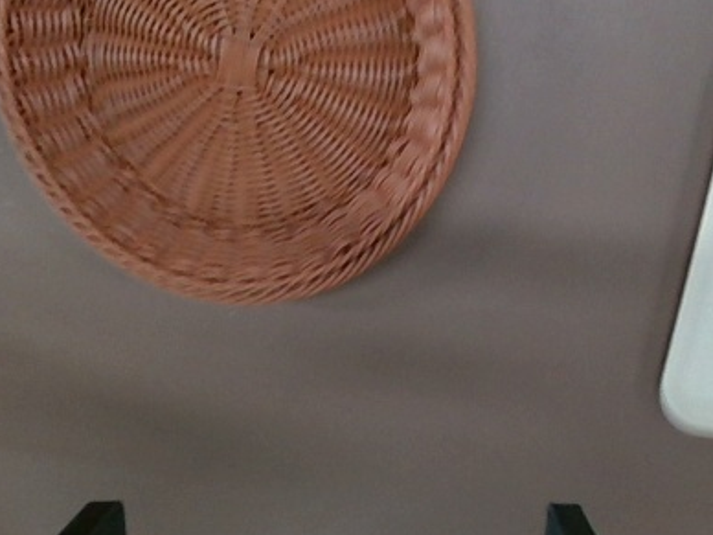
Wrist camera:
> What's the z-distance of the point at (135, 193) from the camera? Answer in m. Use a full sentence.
Along the camera's viewing axis, the point at (135, 193) is 0.494 m out.
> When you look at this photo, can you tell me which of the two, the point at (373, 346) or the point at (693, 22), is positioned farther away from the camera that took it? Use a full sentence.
For the point at (373, 346) versus the point at (693, 22), the deeper object is the point at (373, 346).
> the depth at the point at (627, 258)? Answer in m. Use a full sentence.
The estimated depth of the point at (627, 258) from the camera is 0.469 m.
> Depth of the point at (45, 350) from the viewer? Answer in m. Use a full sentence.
In this image, the depth of the point at (45, 350) is roughly 0.556 m.
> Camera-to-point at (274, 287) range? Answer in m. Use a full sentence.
The distance from the camera to the point at (274, 287) is 0.454 m.
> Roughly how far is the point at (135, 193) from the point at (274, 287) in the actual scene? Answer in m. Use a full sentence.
The distance of the point at (135, 193) from the point at (274, 287) is about 0.124 m.
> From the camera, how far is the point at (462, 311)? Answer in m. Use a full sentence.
In this image, the depth of the point at (462, 311) is roughly 0.497 m.
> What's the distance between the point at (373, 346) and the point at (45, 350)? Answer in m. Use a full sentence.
A string stretched from the point at (373, 346) to the point at (45, 350) would measure 0.255 m.
